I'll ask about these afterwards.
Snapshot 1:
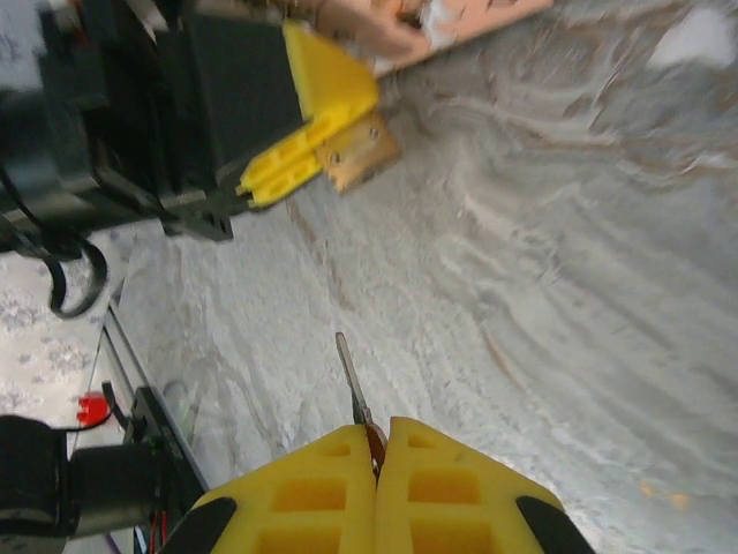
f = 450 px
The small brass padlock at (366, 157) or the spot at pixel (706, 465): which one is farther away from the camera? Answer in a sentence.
The small brass padlock at (366, 157), it's more distant.
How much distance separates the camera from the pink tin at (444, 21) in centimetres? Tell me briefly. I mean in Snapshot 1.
About 16.9 centimeters.
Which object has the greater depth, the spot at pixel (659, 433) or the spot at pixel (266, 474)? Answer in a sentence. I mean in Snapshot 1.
The spot at pixel (659, 433) is further away.
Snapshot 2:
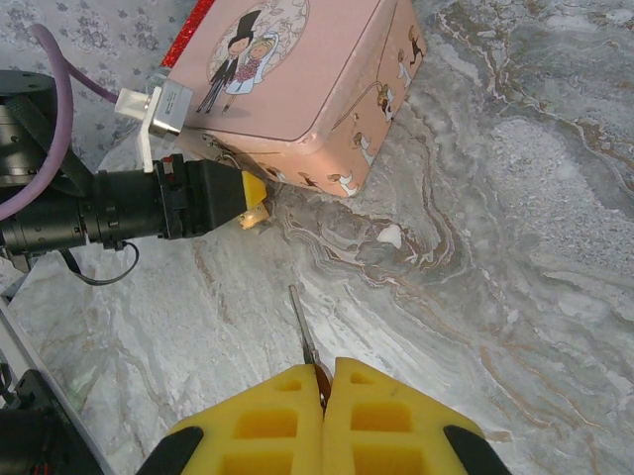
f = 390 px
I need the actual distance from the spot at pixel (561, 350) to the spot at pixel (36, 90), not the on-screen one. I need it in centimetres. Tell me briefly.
Around 35.0 centimeters.
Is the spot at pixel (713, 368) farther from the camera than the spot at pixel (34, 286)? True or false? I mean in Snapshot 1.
false
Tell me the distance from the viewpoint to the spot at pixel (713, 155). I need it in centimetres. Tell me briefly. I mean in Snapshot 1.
Maybe 12.1 centimeters.
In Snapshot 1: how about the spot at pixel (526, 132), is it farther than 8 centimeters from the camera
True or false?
true
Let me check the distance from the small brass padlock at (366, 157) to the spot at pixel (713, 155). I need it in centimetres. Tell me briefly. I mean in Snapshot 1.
Looks like 10.8 centimeters.
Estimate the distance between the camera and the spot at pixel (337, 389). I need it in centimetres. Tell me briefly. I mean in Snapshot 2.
Roughly 7.6 centimeters from the viewpoint.
